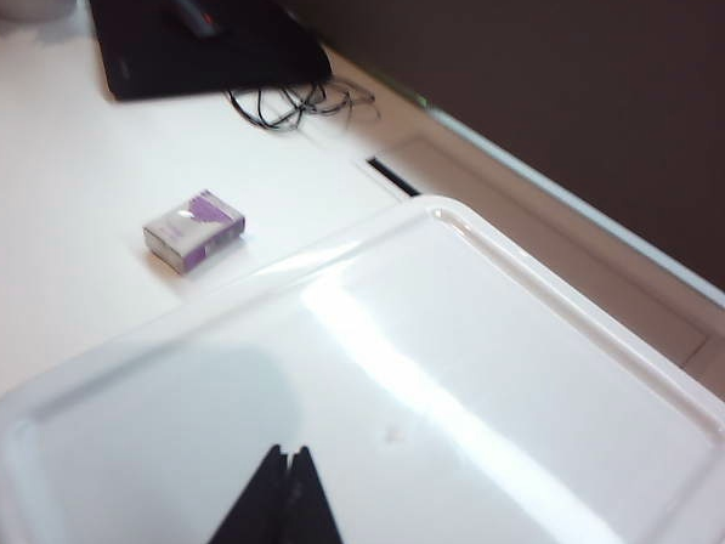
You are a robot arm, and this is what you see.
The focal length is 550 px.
What distance is the white-and-purple block from the robot's fingertips (millimeters)? 418
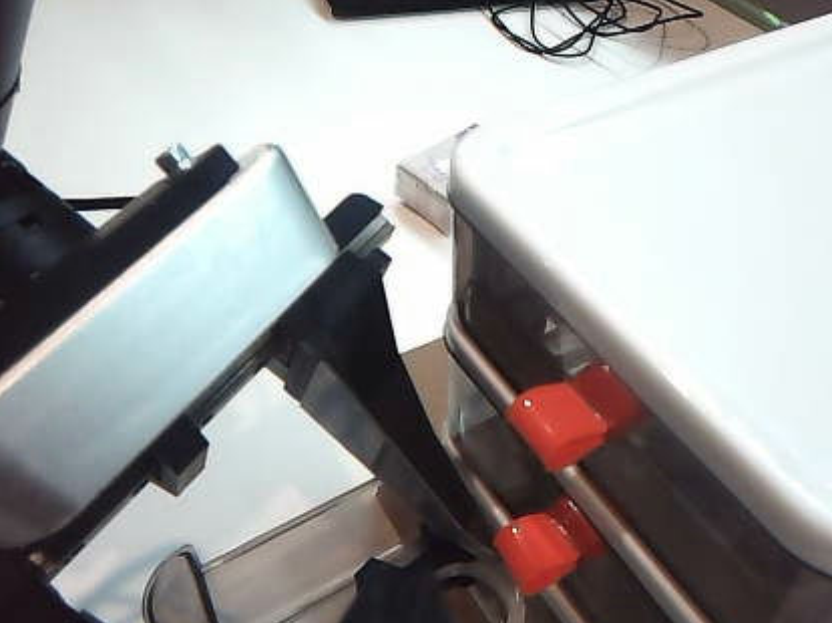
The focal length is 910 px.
What distance is the tape at pixel (x=485, y=601) from the robot's fingertips (millimeters)? 203
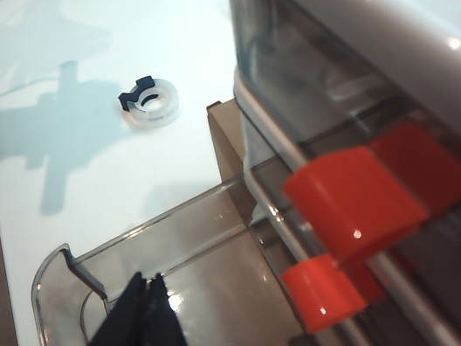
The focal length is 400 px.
What distance is the tape at pixel (x=151, y=104) from the robot's fingertips (millimeters)? 305
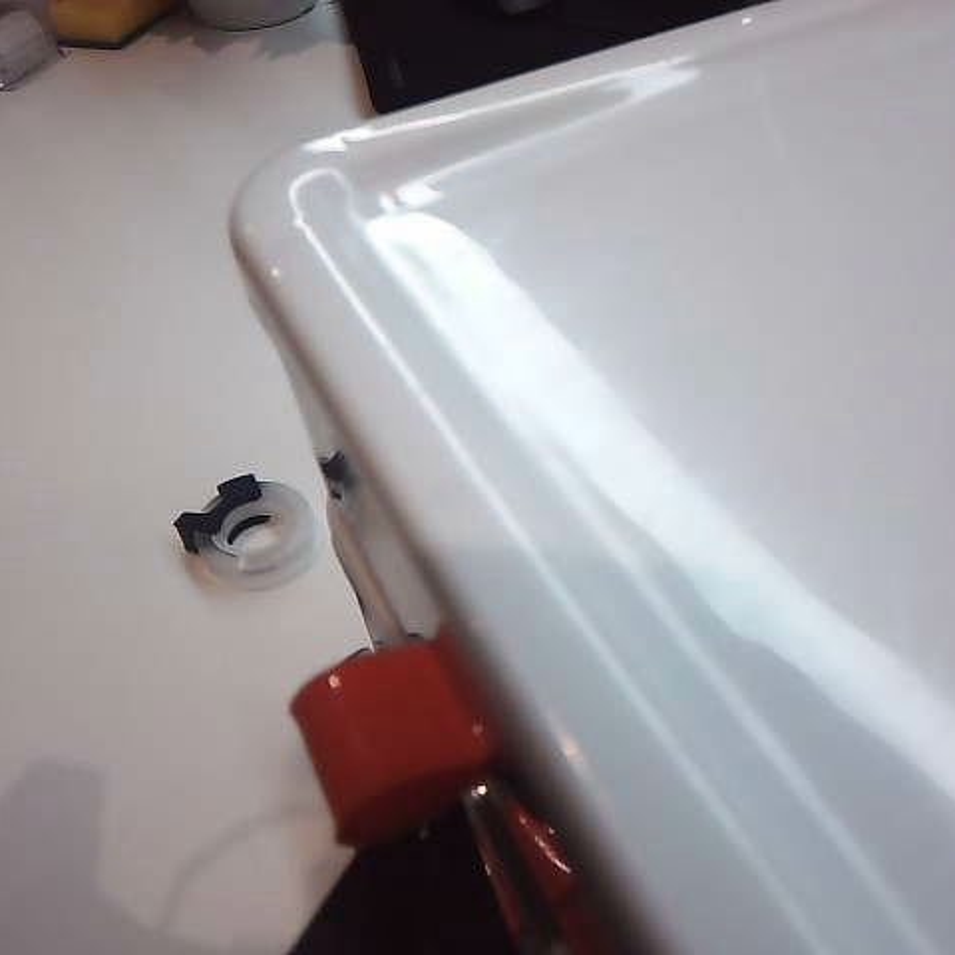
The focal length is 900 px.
What distance is the red handle at pixel (x=388, y=743) from the robot's fingertips (millimeters)? 47
